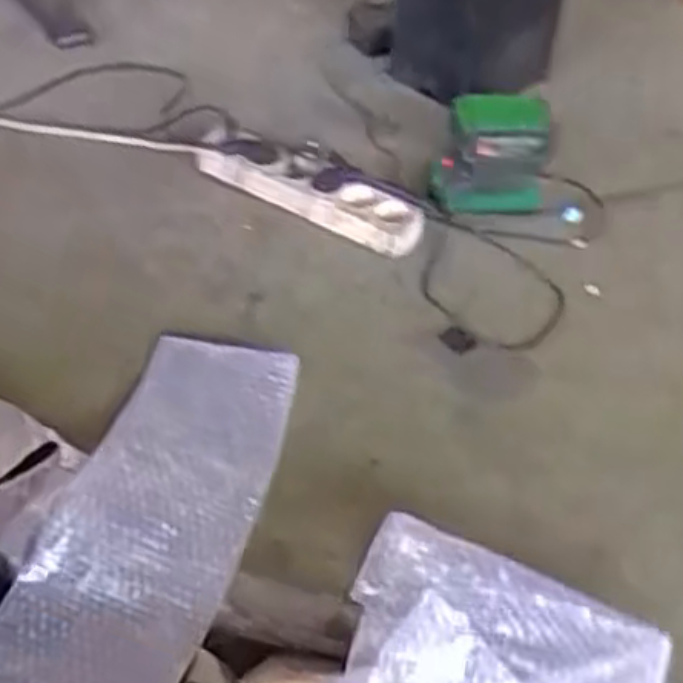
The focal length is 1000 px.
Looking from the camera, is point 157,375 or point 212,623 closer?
point 212,623

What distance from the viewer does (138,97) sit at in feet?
4.297

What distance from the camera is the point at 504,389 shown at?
957mm

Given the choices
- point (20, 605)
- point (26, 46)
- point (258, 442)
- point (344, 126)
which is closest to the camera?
point (20, 605)

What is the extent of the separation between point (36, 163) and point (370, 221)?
0.413 meters

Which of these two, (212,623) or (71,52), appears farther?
(71,52)

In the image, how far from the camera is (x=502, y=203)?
1.160 metres

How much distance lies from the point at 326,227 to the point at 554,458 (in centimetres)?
37.7

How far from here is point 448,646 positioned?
700 mm

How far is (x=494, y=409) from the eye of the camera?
934mm

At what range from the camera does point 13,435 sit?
0.816 m

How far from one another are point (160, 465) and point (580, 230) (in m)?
0.566

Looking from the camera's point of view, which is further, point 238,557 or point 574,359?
point 574,359

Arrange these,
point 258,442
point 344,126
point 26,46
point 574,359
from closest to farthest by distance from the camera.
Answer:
point 258,442, point 574,359, point 344,126, point 26,46

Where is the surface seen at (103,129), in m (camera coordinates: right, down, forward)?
(-0.305, -0.272, 1.269)

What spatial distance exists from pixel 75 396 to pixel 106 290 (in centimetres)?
12.7

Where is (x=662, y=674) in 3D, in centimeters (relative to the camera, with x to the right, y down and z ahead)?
(22.7, 23.6, 71.5)

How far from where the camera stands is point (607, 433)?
0.920 meters

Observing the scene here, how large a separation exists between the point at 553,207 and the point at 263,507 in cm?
54.1

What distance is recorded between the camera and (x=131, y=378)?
0.942 metres

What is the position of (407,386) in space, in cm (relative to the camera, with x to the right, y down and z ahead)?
(6.3, 4.2, 94.8)

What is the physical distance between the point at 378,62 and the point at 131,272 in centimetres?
55.3

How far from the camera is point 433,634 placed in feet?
2.272
